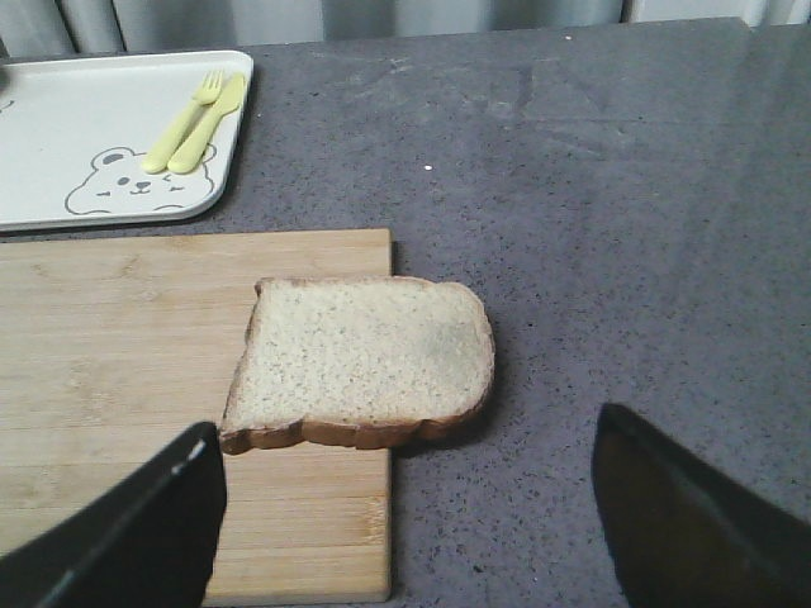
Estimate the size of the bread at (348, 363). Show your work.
True size ≈ 13.5 cm
Opposite edges: (238, 366), (493, 360)
Apparent size = √((493 - 238)² + (366 - 360)²) = 255 px
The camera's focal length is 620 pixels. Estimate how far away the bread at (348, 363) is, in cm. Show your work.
Depth = focal length · true size / apparent size = 620 · 13.5 / 255 = 32.8 cm
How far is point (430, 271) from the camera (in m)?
0.423
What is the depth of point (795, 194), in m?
0.461
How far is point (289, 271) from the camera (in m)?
0.406
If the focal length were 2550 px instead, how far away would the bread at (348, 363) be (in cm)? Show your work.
Depth = focal length · true size / apparent size = 2550 · 13.5 / 255 = 135.0 cm
